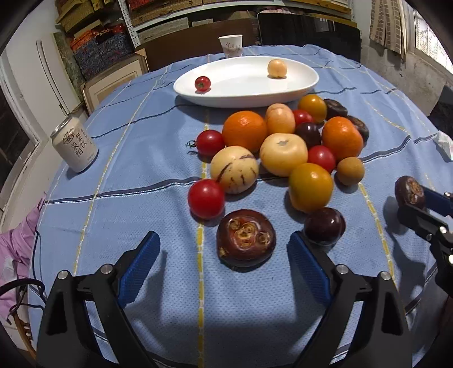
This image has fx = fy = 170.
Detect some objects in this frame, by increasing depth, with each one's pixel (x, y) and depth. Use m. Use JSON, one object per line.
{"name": "red cherry tomato", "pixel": [206, 198], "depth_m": 0.125}
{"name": "red cherry tomato", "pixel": [321, 155], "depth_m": 0.134}
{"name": "pale yellow apple", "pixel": [280, 153], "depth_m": 0.136}
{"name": "red cherry tomato", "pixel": [301, 116], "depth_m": 0.167}
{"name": "red cherry tomato", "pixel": [208, 143], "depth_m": 0.169}
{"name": "red cherry tomato", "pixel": [203, 83], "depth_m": 0.260}
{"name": "white oval plate", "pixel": [243, 82], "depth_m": 0.287}
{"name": "white paper cup", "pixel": [231, 45], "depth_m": 0.385}

